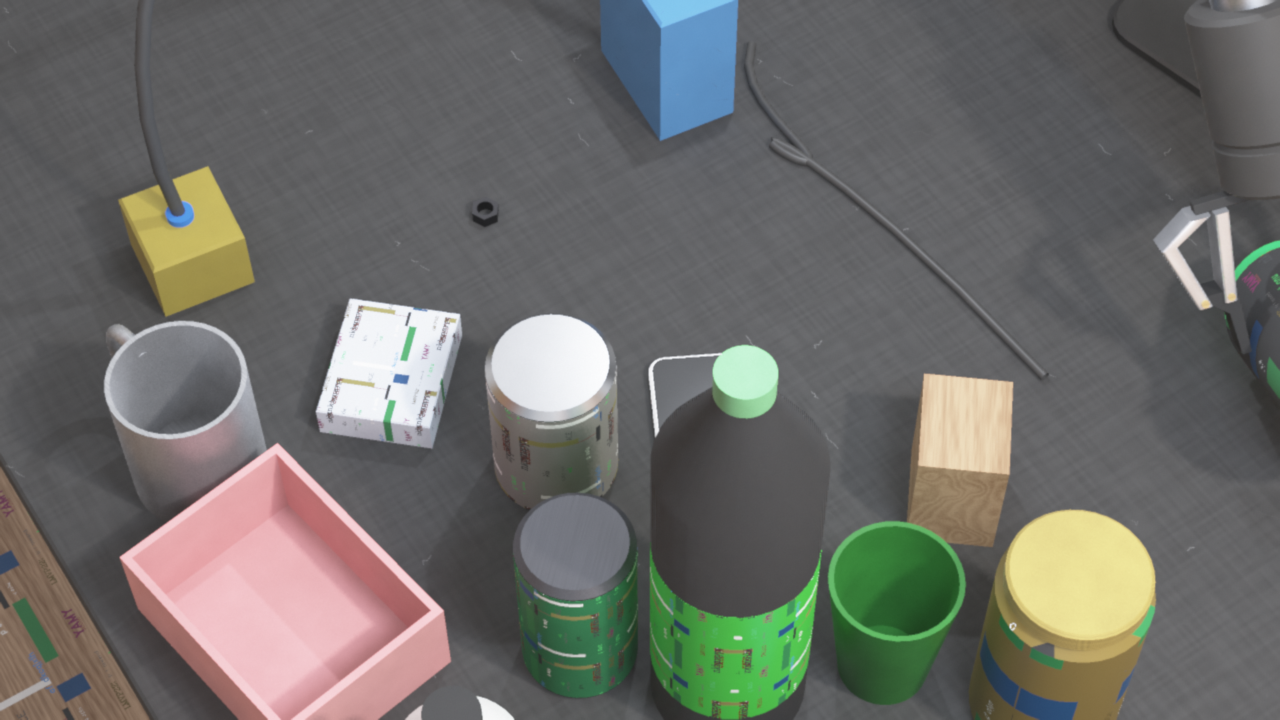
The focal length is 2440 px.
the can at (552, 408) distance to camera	1.4 m
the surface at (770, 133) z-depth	1.6 m
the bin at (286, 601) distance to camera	1.4 m
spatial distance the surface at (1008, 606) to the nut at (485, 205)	0.5 m
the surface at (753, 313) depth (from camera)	1.5 m
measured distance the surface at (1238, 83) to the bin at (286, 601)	0.6 m
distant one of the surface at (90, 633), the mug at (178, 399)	The surface at (90, 633)
